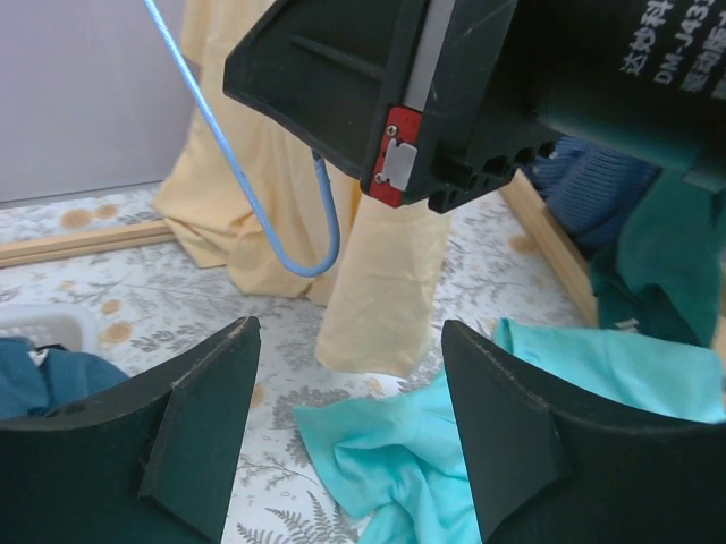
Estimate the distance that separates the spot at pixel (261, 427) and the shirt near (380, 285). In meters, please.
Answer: 0.266 m
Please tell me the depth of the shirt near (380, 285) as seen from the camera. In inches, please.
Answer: 11.8 in
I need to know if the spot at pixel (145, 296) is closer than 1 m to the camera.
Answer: yes
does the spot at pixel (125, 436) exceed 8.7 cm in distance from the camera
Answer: no
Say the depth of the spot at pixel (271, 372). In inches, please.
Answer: 20.3 in
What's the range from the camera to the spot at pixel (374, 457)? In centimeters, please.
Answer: 44.7 cm
